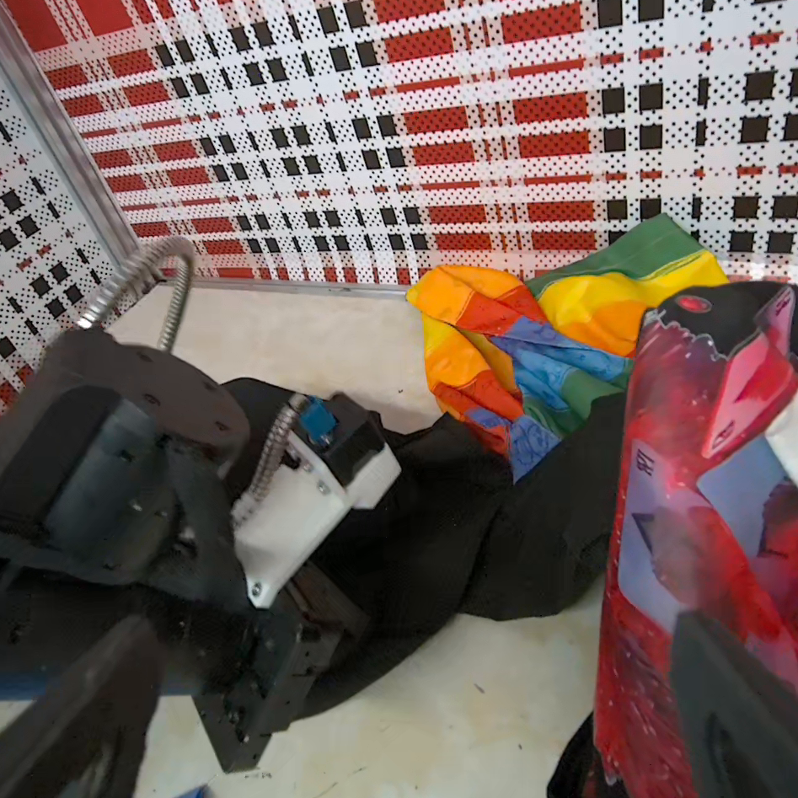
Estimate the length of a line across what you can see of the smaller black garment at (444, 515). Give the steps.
Real size: about 14.0 cm
Opposite edges: (410, 433), (488, 616)
Size in pixels = sqrt((488 - 410)^2 + (616 - 433)^2) = 199 px
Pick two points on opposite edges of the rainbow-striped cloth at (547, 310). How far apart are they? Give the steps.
Real size: about 26.4 cm
Opposite edges: (440, 404), (656, 217)
Size in pixels = sqrt((656 - 440)^2 + (404 - 217)^2) = 286 px
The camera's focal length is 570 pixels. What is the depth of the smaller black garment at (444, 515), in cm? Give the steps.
Distance from the camera = focal length * real size / size in pixels = 570 * 14.0 / 199 = 40.1 cm
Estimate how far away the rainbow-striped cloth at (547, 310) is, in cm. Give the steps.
Distance from the camera = focal length * real size / size in pixels = 570 * 26.4 / 286 = 52.6 cm
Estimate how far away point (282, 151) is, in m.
0.661
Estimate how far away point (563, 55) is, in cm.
48.3
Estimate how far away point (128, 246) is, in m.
0.853
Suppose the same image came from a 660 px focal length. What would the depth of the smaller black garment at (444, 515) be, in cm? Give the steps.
Distance from the camera = focal length * real size / size in pixels = 660 * 14.0 / 199 = 46.4 cm
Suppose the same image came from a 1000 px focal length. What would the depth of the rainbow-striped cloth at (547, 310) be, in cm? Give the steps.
Distance from the camera = focal length * real size / size in pixels = 1000 * 26.4 / 286 = 92.3 cm
